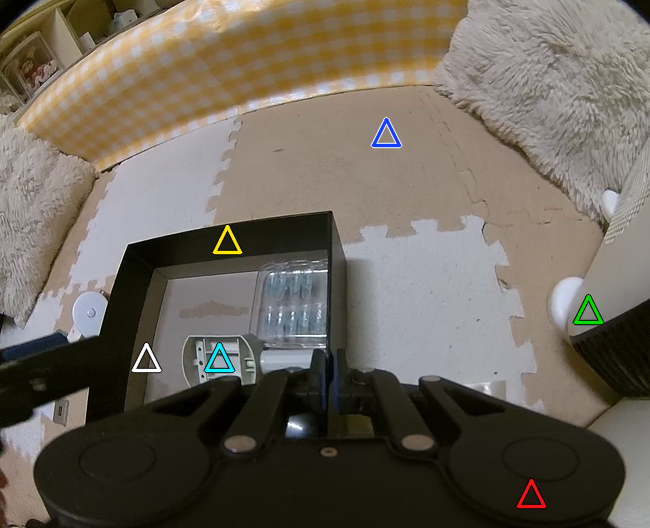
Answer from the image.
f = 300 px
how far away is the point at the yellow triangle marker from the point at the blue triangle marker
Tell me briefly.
Roughly 241 millimetres in a straight line.
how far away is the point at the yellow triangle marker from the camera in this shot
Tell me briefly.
Roughly 234 millimetres from the viewpoint.
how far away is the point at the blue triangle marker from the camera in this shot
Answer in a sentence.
I'd say 342 millimetres.
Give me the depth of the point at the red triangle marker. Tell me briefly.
Estimated at 33 millimetres.
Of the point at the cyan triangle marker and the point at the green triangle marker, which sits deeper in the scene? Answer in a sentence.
The point at the cyan triangle marker is more distant.
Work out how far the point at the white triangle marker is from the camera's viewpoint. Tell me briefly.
Somewhere near 247 millimetres.
